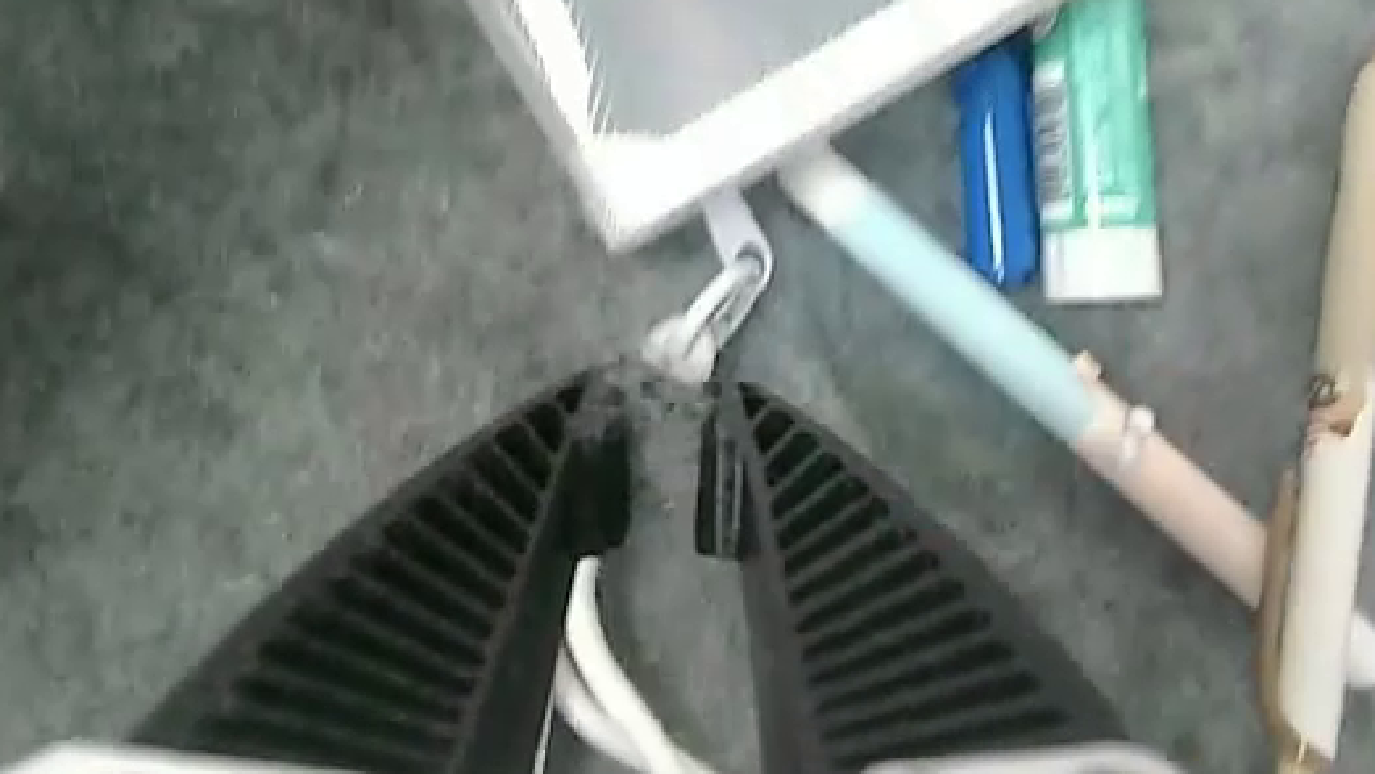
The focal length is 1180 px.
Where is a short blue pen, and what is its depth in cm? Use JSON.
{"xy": [999, 159], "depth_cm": 20.8}
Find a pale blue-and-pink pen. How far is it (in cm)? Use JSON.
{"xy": [1020, 372], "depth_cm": 20.4}
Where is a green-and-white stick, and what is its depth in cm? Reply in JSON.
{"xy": [1094, 132], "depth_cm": 20.3}
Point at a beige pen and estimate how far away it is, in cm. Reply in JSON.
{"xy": [1336, 454], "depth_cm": 20.2}
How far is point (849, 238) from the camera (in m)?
0.206
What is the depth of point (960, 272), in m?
0.206
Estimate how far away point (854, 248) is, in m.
0.207
